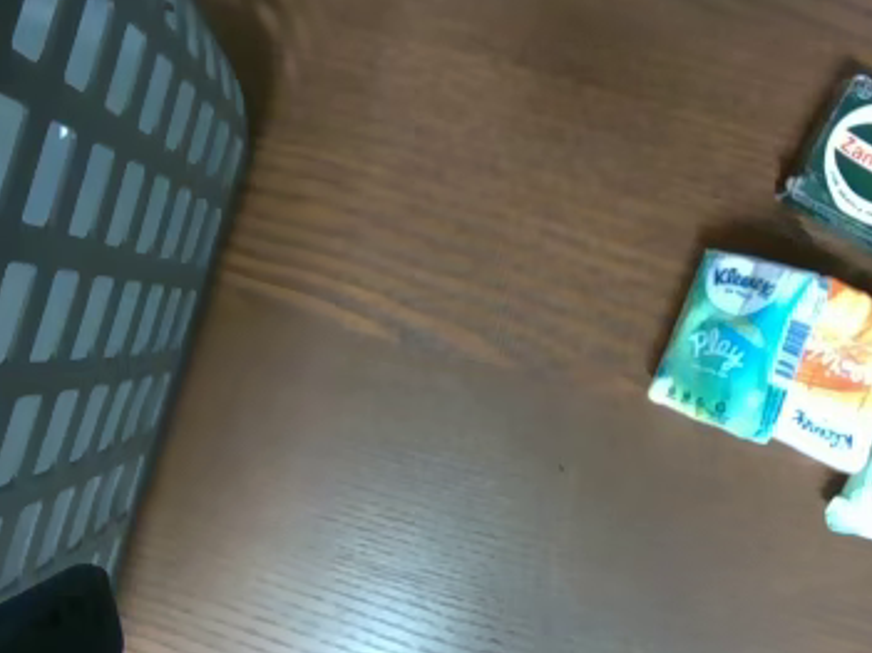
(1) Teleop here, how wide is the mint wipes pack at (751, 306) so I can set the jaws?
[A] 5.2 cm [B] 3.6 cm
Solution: A
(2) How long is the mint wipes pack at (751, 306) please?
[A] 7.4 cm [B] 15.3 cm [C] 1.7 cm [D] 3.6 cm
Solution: A
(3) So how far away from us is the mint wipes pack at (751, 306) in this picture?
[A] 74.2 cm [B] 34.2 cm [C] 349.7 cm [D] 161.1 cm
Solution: B
